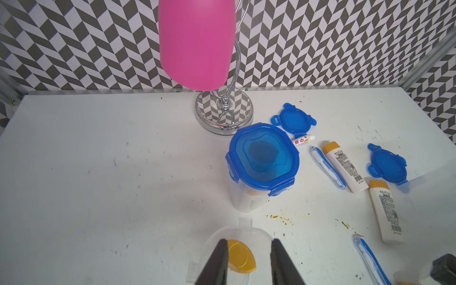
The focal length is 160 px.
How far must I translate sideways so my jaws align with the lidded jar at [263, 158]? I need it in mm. Right by 25 mm
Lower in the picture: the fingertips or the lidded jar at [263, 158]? The fingertips
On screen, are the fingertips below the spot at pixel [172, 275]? No
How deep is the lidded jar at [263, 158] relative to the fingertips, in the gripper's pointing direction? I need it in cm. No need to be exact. Approx. 11 cm
